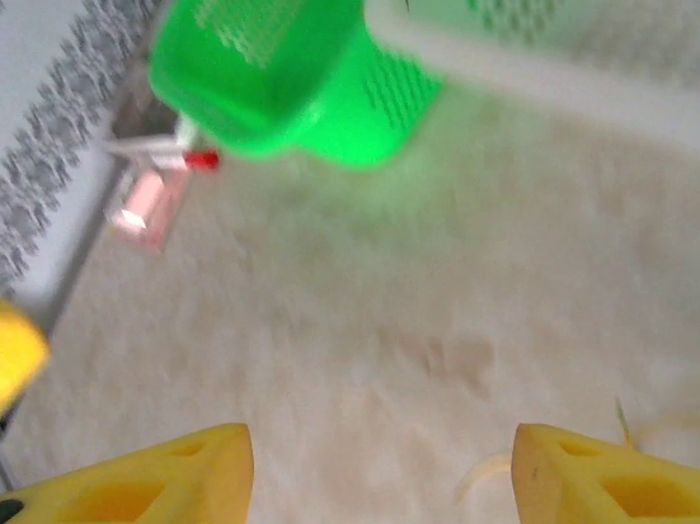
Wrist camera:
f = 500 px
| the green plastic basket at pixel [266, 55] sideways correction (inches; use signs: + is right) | -4.0 |
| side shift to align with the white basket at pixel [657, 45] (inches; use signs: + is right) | 5.4 |
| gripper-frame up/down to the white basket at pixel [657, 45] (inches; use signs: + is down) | -2.4 |
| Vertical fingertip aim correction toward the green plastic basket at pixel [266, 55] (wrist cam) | up |
